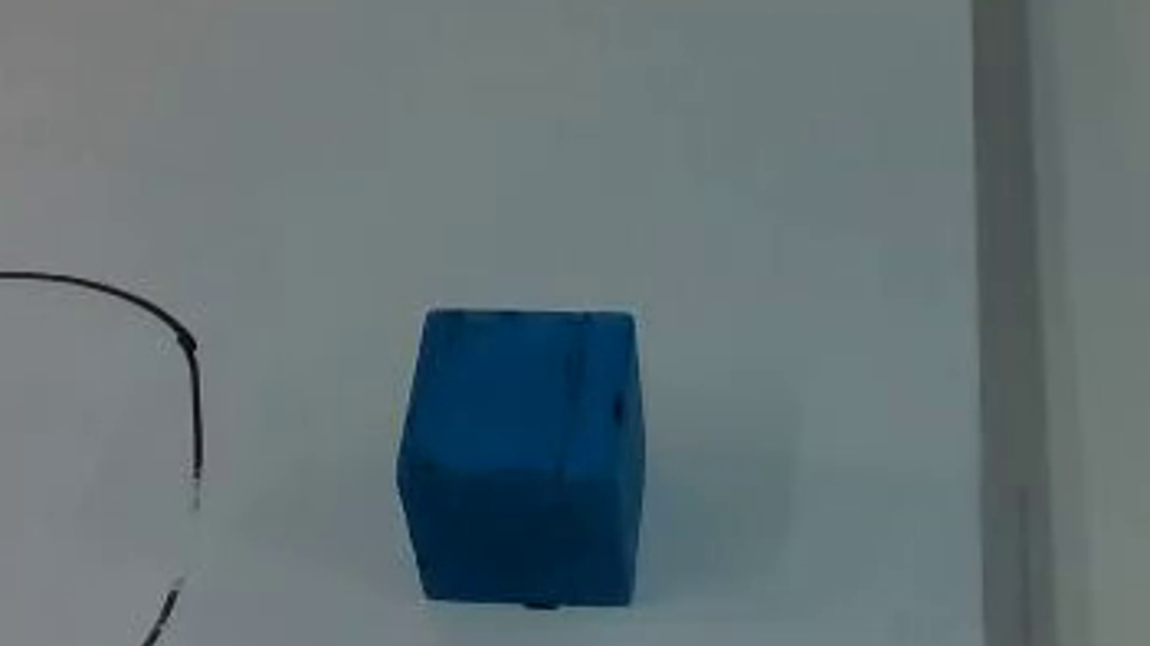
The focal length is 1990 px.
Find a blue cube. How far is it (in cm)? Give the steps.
Position in the image: (525, 457)
Opposite edges: (517, 604), (524, 312)
Apparent span = √((524 - 517)² + (604 - 312)²) = 292 px
Real span ≈ 6.8 cm
Distance from the camera = focal length × real span / apparent span = 1990 × 6.8 / 292 = 46.3 cm
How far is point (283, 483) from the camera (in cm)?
49.8
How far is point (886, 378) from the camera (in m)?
0.51
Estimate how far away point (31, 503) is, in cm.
49.8
